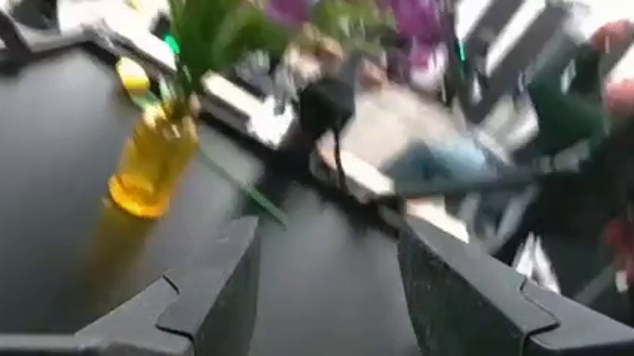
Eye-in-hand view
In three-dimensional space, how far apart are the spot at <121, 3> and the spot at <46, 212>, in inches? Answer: Around 132 in, point to point.
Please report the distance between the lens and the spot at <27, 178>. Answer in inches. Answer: Depth: 17 in.
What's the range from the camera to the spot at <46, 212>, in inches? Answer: Depth: 16 in.
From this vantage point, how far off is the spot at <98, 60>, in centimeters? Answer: Maybe 69 cm.
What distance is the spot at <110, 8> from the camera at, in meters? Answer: 3.12 m.
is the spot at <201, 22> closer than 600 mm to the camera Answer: Yep
